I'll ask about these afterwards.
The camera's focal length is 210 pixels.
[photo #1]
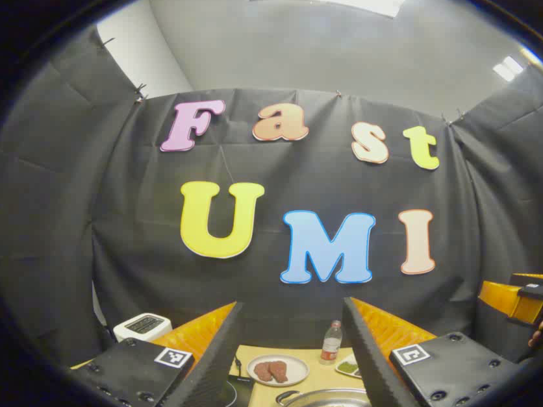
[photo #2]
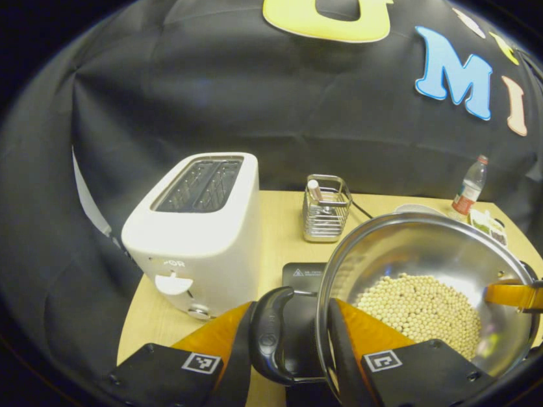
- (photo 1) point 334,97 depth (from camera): 95 cm
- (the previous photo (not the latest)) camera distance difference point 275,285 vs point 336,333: 19 cm
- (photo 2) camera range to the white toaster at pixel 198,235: 17 cm
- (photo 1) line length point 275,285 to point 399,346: 73 cm
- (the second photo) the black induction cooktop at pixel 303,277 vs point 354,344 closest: Point 354,344
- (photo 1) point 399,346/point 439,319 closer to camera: Point 399,346
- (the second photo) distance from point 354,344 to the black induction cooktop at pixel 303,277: 19 cm
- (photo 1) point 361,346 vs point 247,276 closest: Point 361,346
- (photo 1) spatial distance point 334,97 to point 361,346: 118 cm
